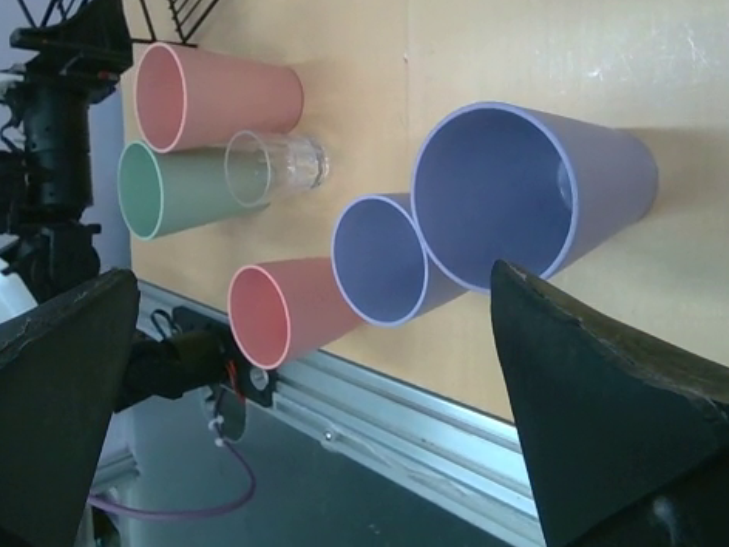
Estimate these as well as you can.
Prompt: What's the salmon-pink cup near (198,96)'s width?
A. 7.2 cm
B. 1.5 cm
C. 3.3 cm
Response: A.

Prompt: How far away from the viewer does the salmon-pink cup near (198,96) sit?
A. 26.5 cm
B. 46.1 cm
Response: B.

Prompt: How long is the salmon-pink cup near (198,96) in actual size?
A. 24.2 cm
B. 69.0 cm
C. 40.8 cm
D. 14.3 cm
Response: D.

